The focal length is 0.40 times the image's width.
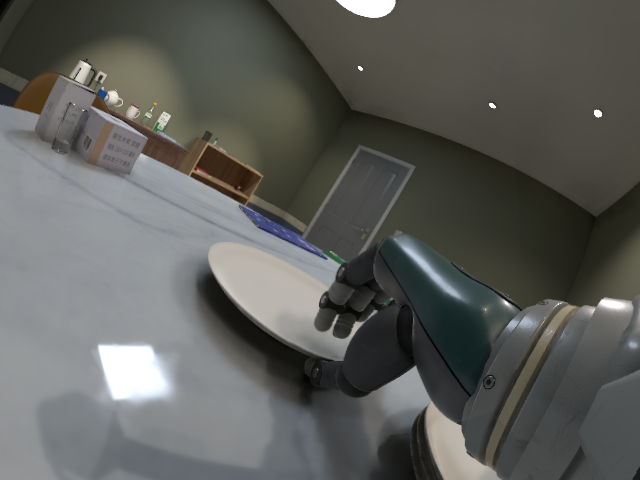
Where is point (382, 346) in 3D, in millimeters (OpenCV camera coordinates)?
(24, 41, 91)

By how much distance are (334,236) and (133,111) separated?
103.58 inches

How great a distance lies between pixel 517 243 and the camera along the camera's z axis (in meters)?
2.121

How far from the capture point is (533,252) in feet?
6.581

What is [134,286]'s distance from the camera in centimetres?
13.5

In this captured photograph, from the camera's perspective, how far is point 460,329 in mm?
66

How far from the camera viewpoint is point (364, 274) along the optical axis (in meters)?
0.157

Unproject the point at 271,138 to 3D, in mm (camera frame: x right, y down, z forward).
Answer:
(-592, -1239, 2903)

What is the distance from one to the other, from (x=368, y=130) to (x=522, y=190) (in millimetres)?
2210

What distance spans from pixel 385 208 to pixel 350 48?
6.234ft

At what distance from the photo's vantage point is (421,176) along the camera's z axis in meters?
2.837

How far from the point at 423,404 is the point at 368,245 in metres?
2.811

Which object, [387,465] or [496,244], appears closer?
[387,465]

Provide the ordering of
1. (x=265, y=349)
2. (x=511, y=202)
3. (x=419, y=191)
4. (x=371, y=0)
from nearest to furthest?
(x=265, y=349)
(x=371, y=0)
(x=511, y=202)
(x=419, y=191)

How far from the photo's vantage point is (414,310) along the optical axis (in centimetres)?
8.7

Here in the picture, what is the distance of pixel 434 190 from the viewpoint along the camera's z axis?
272.2cm

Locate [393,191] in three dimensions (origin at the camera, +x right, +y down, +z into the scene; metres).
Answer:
(0.897, -0.592, 2.982)

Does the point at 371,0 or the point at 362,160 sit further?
the point at 362,160

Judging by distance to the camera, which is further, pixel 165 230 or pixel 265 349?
pixel 165 230

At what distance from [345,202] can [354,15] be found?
224.0 cm

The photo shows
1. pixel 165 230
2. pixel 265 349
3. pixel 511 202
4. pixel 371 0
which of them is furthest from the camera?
pixel 511 202

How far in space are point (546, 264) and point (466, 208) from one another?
1116mm

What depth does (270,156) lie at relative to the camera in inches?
119.56
